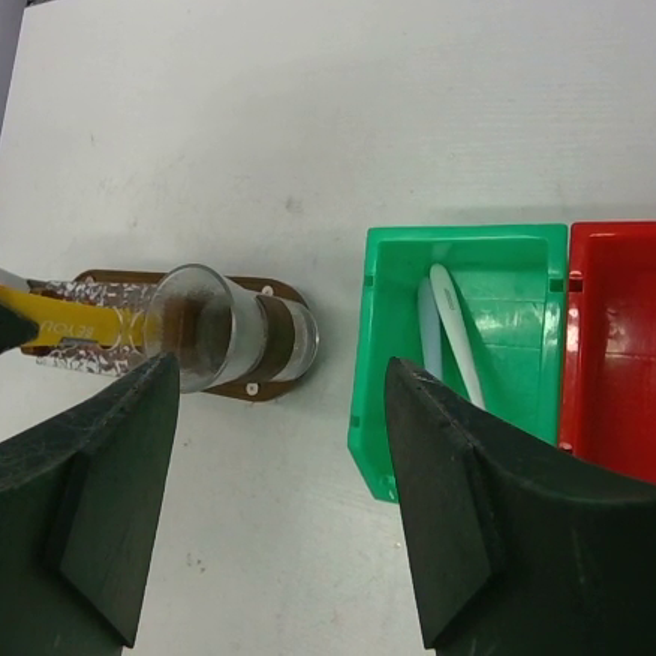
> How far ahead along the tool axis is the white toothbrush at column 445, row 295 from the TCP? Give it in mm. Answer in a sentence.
The fingertips would come level with the white toothbrush at column 445, row 295 after a forward move of 183 millimeters.
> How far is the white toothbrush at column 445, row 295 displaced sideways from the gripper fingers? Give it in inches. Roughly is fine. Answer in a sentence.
The left-right offset of the white toothbrush at column 445, row 295 with respect to the end effector is 4 inches to the right.
